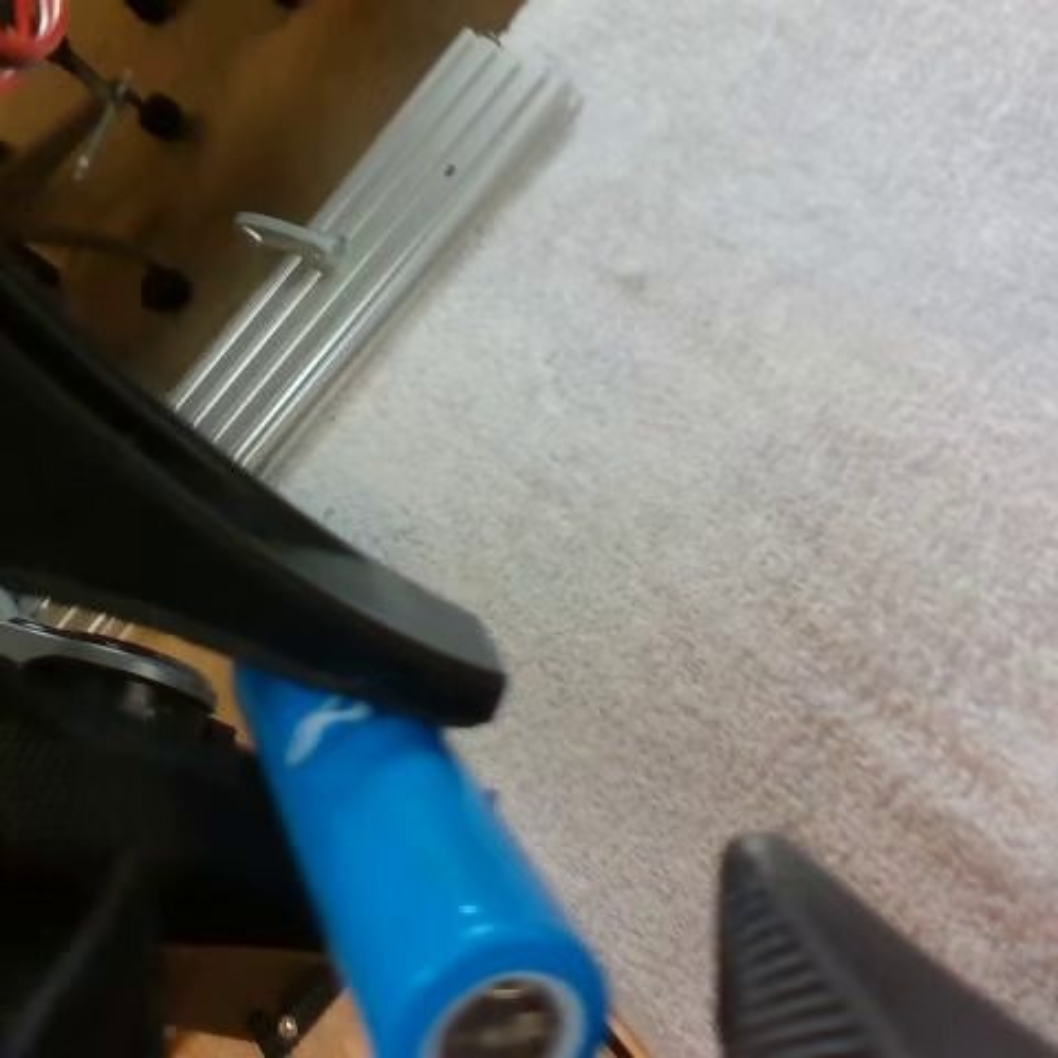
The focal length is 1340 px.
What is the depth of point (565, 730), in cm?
47.5
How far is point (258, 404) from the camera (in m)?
0.616
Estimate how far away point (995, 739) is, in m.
0.391
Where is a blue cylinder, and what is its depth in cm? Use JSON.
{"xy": [437, 915], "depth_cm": 9.9}
